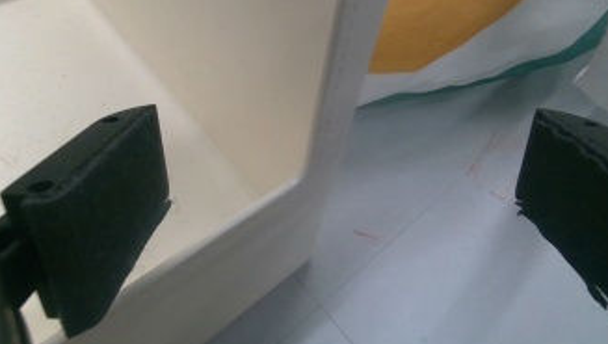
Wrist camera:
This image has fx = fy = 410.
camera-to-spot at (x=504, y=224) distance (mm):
211
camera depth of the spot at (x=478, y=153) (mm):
234
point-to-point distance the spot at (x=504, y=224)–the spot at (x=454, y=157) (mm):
46
